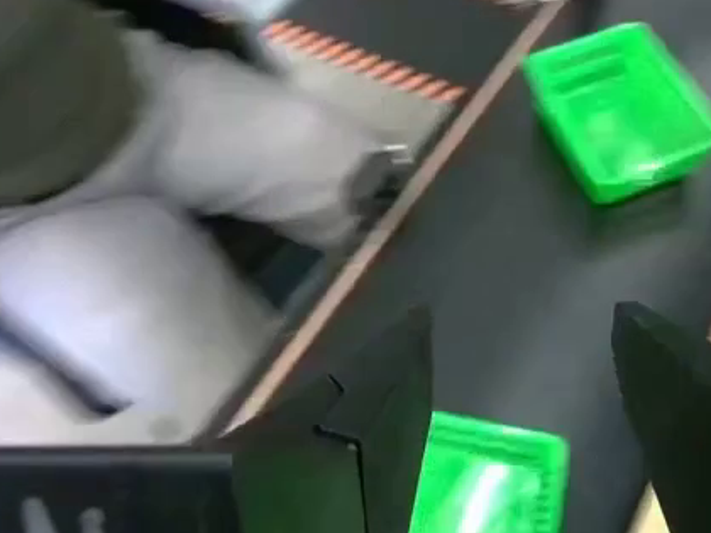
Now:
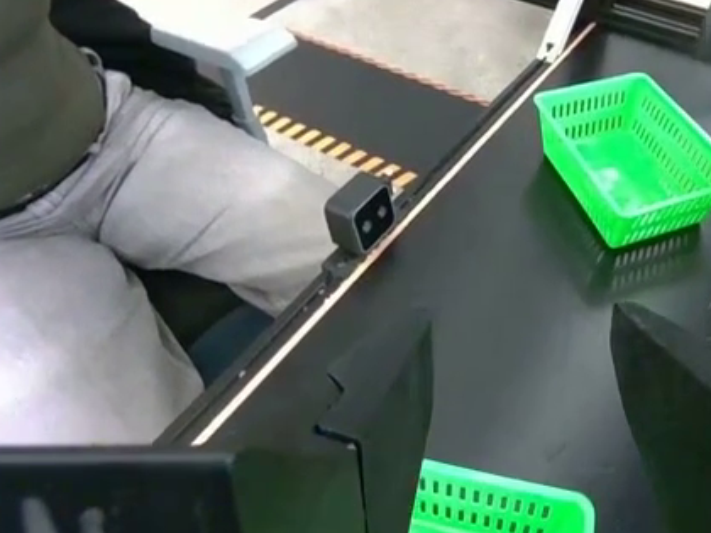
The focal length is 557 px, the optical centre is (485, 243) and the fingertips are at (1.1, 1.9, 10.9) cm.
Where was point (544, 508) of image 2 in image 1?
[532, 446]
